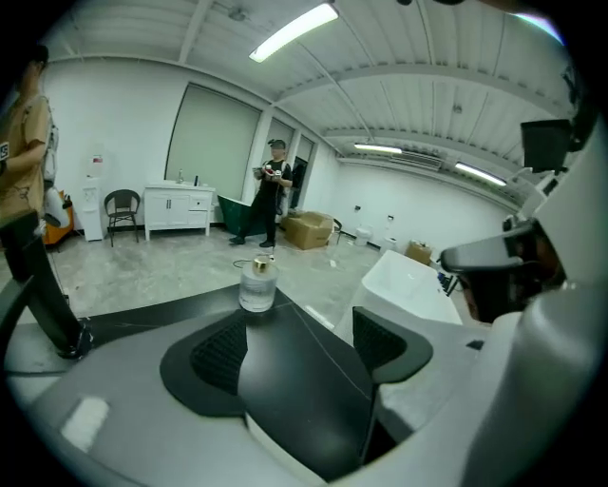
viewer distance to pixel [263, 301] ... 27 centimetres
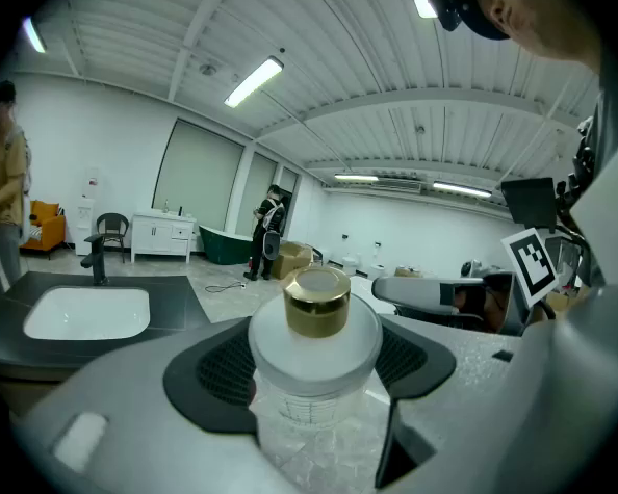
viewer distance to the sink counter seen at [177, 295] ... 52 centimetres
